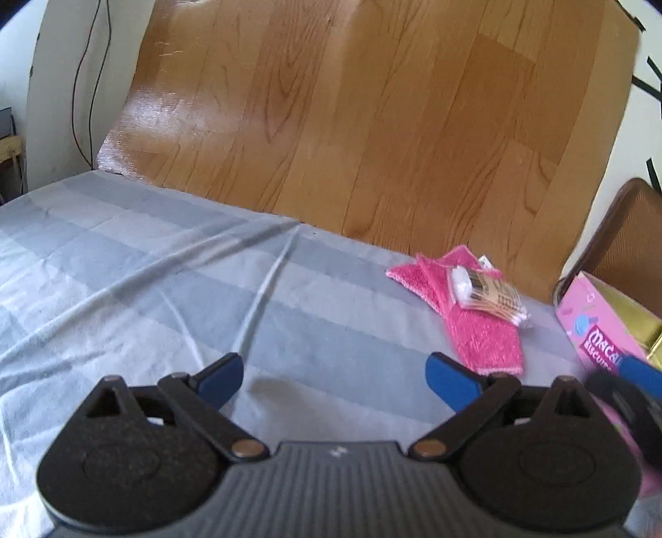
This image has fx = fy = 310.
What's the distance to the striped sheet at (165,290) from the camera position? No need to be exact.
I'd say 200 mm.
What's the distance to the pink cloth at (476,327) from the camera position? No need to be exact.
I'd say 249 mm.
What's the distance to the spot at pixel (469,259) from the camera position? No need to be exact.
I'd say 390 mm.
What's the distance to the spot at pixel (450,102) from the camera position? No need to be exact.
I'd say 325 mm.
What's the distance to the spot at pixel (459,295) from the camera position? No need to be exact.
I'd say 266 mm.
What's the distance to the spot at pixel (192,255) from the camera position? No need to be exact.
I'd say 244 mm.
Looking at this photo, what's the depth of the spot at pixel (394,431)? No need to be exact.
Depth: 160 mm.
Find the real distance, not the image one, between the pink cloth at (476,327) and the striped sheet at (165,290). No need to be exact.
Somewhere around 257 mm.
